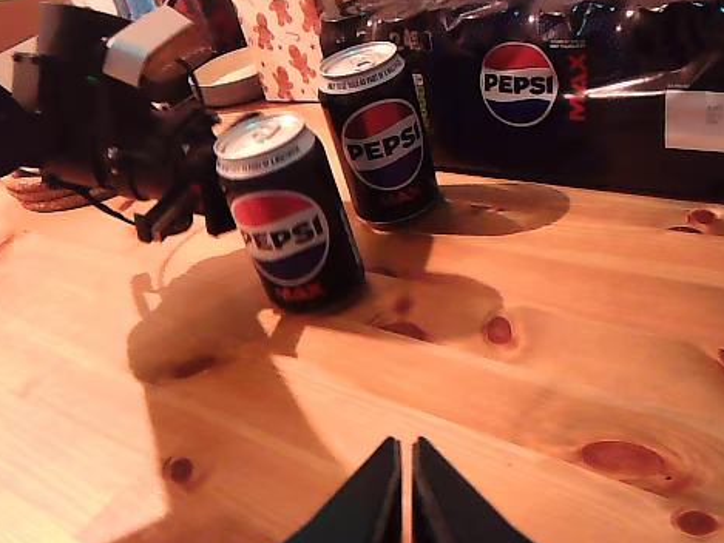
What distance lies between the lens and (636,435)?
0.995 feet

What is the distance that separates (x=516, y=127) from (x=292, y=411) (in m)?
0.26

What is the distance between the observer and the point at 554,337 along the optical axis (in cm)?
37.0

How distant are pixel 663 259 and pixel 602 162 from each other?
9.2 centimetres

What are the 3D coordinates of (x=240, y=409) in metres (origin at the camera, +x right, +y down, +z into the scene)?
(-0.069, 0.078, 0.393)

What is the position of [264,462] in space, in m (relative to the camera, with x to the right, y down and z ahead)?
(-0.050, 0.097, 0.354)

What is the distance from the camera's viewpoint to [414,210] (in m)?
0.51

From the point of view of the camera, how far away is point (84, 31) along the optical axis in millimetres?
441

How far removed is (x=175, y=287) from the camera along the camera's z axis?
1.730 feet

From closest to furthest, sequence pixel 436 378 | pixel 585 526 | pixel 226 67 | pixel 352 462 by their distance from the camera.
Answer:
1. pixel 585 526
2. pixel 352 462
3. pixel 436 378
4. pixel 226 67

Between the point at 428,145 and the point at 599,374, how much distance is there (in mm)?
225

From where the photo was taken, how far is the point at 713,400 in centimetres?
30.7

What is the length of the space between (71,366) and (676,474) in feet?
1.25

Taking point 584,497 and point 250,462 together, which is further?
point 250,462

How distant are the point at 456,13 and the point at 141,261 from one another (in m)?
0.31

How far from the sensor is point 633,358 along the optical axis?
0.34 m

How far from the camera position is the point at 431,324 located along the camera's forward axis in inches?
16.08

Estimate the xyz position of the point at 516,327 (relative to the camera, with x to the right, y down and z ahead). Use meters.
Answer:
(0.086, 0.031, 0.385)

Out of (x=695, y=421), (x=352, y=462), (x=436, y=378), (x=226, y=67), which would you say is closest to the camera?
(x=695, y=421)

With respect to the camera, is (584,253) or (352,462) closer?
(352,462)

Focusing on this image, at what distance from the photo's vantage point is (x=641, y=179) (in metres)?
0.45

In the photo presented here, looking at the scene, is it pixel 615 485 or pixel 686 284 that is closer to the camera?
pixel 615 485

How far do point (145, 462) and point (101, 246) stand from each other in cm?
29.6
